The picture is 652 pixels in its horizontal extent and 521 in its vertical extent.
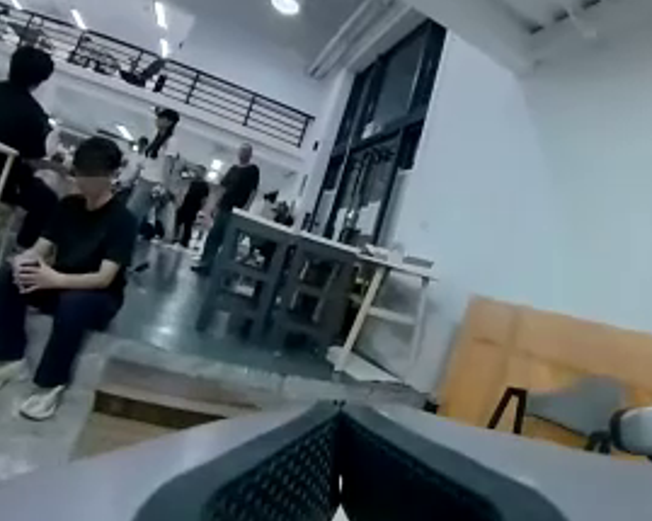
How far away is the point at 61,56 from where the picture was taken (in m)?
5.216

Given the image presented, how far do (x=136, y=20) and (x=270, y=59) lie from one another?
266.9cm

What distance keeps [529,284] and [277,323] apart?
1498 millimetres

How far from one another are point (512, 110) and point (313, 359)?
221.3cm

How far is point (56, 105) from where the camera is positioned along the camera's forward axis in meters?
5.464

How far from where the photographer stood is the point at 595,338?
141.4cm

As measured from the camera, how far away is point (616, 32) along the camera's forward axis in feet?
5.169

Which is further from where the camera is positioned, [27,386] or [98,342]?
[98,342]

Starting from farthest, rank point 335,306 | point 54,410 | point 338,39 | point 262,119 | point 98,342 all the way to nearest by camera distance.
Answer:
point 262,119 → point 338,39 → point 335,306 → point 98,342 → point 54,410

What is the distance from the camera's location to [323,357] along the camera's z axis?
7.853ft

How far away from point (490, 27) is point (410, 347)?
2242mm

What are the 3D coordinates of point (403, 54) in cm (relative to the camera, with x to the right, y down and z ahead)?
(124.3, -330.4, 526.3)

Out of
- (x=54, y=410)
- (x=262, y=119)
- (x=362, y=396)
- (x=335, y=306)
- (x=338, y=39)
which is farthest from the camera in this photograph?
(x=262, y=119)

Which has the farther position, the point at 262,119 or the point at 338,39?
the point at 262,119

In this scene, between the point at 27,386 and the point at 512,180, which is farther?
the point at 512,180

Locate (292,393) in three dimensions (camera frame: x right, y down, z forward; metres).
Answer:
(-0.176, 0.692, 1.856)

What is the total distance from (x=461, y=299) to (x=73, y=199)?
2296 mm

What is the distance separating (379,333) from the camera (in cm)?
286.0

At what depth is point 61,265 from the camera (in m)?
1.406

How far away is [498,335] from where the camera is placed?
1.903 m

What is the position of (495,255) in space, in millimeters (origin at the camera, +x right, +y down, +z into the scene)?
(1068, -19, 2183)

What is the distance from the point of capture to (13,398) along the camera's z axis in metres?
1.197

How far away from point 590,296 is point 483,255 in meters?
0.807
